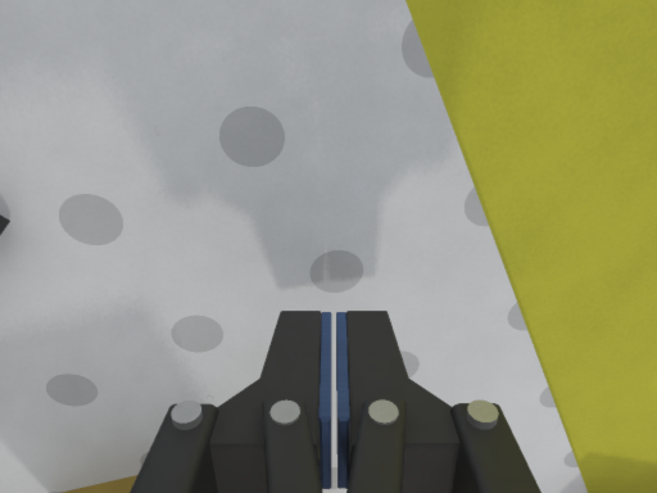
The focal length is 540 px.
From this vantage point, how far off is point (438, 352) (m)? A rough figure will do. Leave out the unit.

0.14

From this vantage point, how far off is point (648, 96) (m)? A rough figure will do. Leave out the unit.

0.11

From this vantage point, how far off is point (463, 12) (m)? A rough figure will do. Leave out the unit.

0.09

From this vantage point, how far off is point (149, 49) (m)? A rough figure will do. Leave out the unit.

0.09

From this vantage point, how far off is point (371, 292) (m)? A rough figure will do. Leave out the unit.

0.13

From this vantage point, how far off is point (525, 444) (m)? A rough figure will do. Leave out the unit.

0.17

